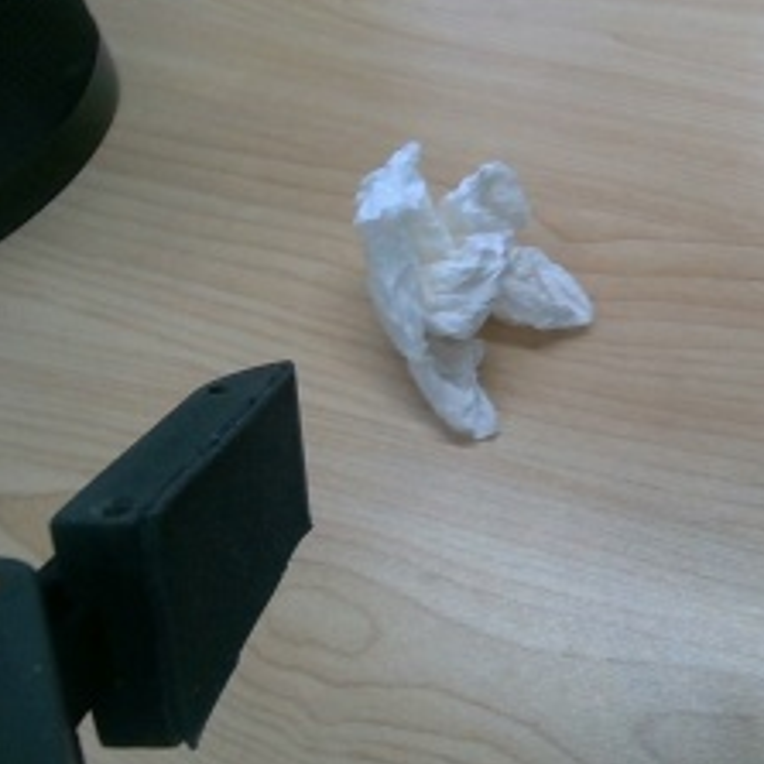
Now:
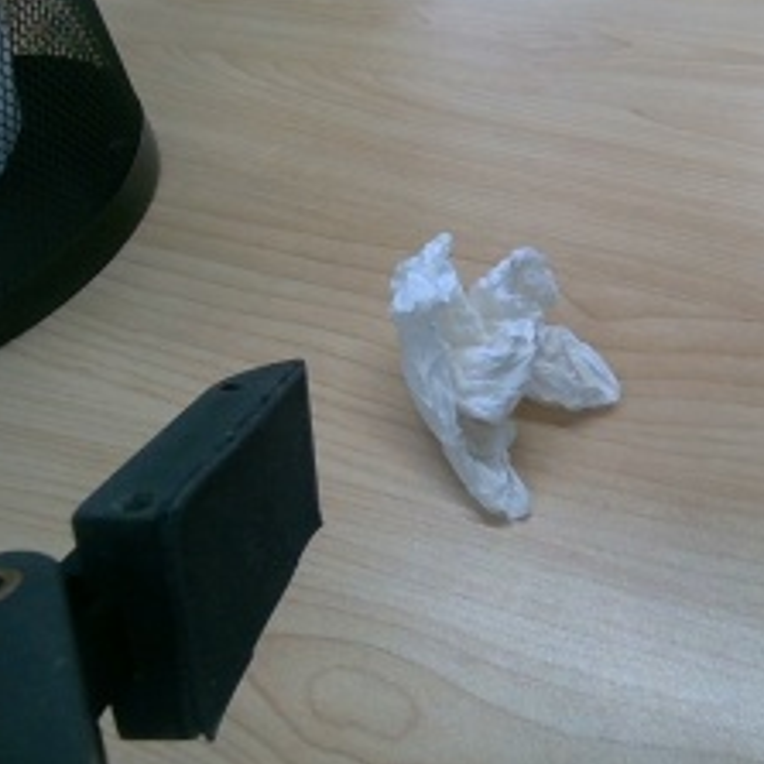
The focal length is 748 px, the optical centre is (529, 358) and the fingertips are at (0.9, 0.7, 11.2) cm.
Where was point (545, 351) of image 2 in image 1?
[515, 271]
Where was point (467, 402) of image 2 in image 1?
[434, 317]
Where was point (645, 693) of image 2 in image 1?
[611, 609]
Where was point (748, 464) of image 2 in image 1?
[722, 384]
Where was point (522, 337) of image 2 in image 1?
[491, 250]
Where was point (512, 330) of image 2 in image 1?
[480, 243]
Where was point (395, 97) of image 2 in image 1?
[366, 23]
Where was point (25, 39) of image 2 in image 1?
out of view
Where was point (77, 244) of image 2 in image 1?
[29, 169]
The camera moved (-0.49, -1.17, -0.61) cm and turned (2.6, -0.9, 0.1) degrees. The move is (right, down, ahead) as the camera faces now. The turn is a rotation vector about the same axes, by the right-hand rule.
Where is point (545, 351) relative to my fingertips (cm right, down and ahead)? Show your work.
Same point in image 1: (515, 271)
Lens distortion: small
Corrected for the turn = (515, 271) rotated by (-2.6, 0.9, -0.1) degrees = (527, 305)
Shift in y = 305 − 351 = -46 px
Pixels from centre = 305 − 358 = -53 px
Depth = (focal length × move down − pixels from centre × move ahead) ÷ shift = (748 × (-1.17) − (-53) × (-0.61)) ÷ (-46) = (-875.16 − 32.33) ÷ (-46) = -907.49 ÷ (-46) = 19.7 cm
Right of the camera = (x − centre x) × depth ÷ focal length = (545 − 529) × 19.7 ÷ 748 = 0.4 cm
Down from the camera = (y − centre y) × depth ÷ focal length = (351 − 358) × 19.7 ÷ 748 = -0.2 cm
From the fingertips = (right, down, depth) − fingertips = (0.4, -0.2, 19.7) − (0.9, 0.7, 11.2) = (-0.5, -0.9, 8.5) cm
Would closing now pinch that exact spot? no
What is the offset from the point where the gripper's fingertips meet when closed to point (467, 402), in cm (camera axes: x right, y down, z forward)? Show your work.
Same point in image 1: (434, 317)
Lens distortion: small
Corrected for the turn = (434, 317) rotated by (-2.6, 0.9, -0.1) degrees = (446, 351)
Shift in y = 351 − 402 = -51 px
Pixels from centre = 351 − 358 = -7 px
Depth = (focal length × move down − pixels from centre × move ahead) ÷ shift = (748 × (-1.17) − (-7) × (-0.61)) ÷ (-51) = (-875.16 − 4.27) ÷ (-51) = -879.43 ÷ (-51) = 17.2 cm
Right of the camera = (x − centre x) × depth ÷ focal length = (467 − 529) × 17.2 ÷ 748 = -1.4 cm
Down from the camera = (y − centre y) × depth ÷ focal length = (402 − 358) × 17.2 ÷ 748 = 1.0 cm
From the fingertips = (right, down, depth) − fingertips = (-1.4, 1.0, 17.2) − (0.9, 0.7, 11.2) = (-2.3, 0.3, 6.0) cm
Would closing now pinch that exact spot? no
